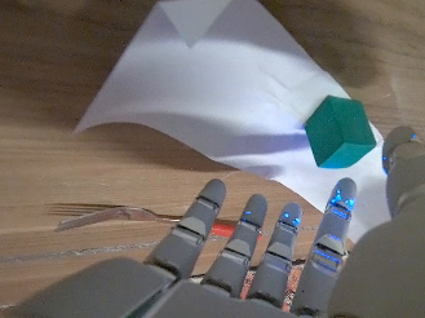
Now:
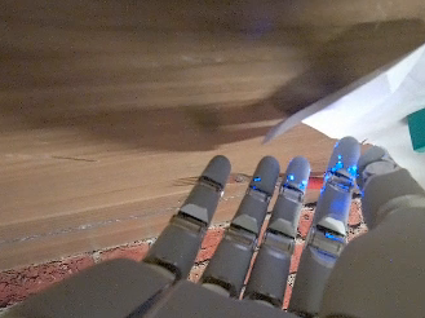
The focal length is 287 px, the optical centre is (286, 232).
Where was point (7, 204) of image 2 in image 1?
out of view
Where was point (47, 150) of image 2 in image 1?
out of view
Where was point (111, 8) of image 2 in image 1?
out of view
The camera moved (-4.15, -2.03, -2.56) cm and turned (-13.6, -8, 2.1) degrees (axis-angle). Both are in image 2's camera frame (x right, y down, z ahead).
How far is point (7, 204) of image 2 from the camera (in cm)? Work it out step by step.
Match in image 1: out of view, so can't triangulate
Depth by eye ≈ 18.9 cm
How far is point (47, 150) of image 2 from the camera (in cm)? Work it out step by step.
Match in image 1: out of view, so can't triangulate
Depth by eye ≈ 13.1 cm
